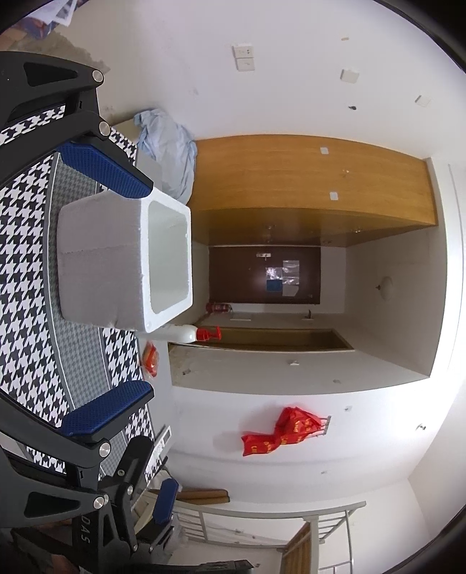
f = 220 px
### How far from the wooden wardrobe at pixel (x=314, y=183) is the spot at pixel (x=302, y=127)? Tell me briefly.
It's about 0.42 m.

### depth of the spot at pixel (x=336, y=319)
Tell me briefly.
Maybe 3.26 m.

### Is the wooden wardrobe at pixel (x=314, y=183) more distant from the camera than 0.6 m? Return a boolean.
true

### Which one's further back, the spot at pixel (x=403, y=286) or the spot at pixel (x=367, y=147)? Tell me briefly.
The more distant is the spot at pixel (x=403, y=286).

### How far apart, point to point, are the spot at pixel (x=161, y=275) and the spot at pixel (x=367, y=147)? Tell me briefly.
I'd say 1.78 m.

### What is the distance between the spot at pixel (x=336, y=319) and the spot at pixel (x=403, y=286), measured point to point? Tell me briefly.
The distance is about 1.65 m.

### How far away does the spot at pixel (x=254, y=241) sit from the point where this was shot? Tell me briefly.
I'd estimate 3.36 m.

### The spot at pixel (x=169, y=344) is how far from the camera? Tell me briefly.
I'd say 2.35 m.

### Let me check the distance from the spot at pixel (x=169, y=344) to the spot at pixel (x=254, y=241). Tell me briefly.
2.03 m

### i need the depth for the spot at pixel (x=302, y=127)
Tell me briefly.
Estimated at 1.13 m.

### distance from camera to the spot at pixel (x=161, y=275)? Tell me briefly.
0.39 m from the camera.

